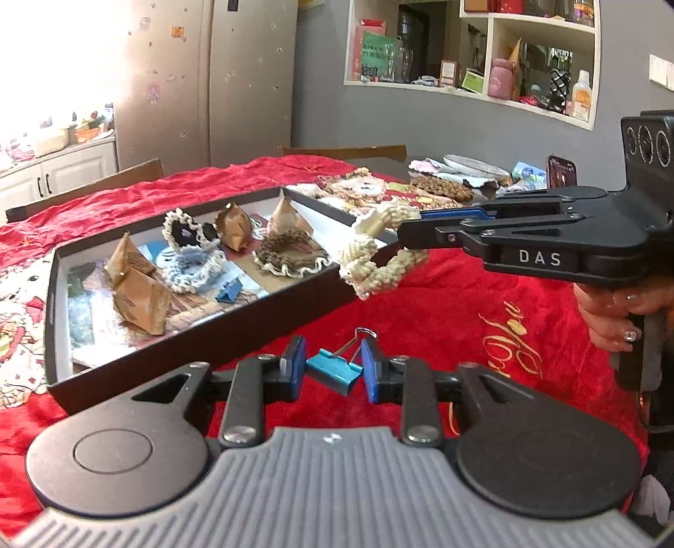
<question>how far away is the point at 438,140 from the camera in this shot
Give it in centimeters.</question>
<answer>Depth: 103.4 centimeters.</answer>
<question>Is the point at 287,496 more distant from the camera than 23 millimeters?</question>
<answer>Yes</answer>
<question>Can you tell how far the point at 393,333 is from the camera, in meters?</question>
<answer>It's roughly 0.243 meters from the lens.</answer>
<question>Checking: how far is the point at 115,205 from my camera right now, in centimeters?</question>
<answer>About 43.9 centimeters.</answer>
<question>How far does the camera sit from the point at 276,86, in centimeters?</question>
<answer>Roughly 140.5 centimeters from the viewpoint.</answer>
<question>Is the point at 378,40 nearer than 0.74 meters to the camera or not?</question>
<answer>No</answer>
